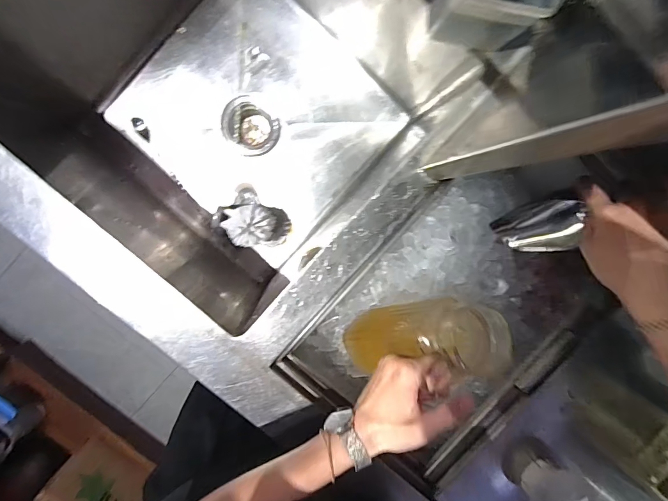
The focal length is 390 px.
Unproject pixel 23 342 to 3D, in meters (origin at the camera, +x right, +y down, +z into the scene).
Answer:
(-1.003, 0.299, 1.249)

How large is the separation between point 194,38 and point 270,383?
0.628m

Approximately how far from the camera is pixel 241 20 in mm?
709

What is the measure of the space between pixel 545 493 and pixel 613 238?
0.364 meters

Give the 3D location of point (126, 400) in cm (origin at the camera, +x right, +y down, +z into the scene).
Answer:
(-68.4, 49.7, 127.5)

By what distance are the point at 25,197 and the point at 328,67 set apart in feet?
1.762

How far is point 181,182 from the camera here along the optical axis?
0.740 metres

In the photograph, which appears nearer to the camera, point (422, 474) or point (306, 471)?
point (306, 471)

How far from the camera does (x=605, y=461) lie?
64.4 centimetres

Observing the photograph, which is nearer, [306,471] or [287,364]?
[306,471]

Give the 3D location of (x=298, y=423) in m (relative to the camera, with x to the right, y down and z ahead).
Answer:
(-0.045, 0.221, 0.492)

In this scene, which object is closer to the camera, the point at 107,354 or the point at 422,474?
the point at 422,474

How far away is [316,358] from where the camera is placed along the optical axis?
63.9cm

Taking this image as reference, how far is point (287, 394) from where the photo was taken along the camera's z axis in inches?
19.32

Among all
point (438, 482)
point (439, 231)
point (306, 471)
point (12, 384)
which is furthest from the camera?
point (12, 384)

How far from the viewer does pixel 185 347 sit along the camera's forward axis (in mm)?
470

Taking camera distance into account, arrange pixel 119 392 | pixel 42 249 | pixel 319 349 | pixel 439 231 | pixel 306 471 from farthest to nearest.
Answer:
pixel 119 392 → pixel 439 231 → pixel 319 349 → pixel 42 249 → pixel 306 471

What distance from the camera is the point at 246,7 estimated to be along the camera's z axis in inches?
27.82

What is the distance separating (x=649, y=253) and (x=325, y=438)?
0.334 metres

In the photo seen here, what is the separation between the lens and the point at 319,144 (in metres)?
0.760

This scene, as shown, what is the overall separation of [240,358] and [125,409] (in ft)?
3.379

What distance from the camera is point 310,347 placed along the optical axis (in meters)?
0.647

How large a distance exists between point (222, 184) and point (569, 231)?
0.586m
